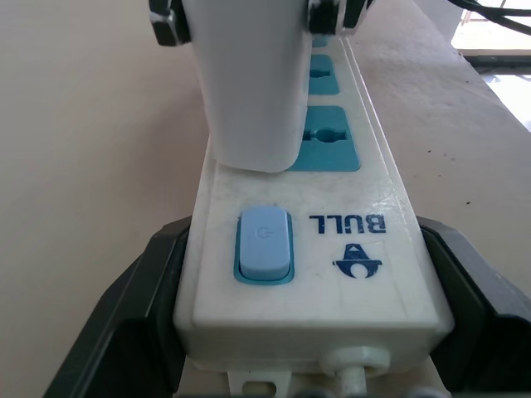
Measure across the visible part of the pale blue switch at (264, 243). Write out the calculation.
True size: about 1.1 cm
Endpoints: (240, 243), (289, 243)
Size in pixels = 289 - 240 = 49 px
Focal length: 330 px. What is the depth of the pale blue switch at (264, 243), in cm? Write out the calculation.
Distance from the camera = focal length * true size / size in pixels = 330 * 1.1 / 49 = 7.4 cm
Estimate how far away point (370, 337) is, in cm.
6.7
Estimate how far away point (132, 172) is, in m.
0.137
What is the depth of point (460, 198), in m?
0.128
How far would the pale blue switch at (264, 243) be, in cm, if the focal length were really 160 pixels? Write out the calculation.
Distance from the camera = focal length * true size / size in pixels = 160 * 1.1 / 49 = 3.6 cm
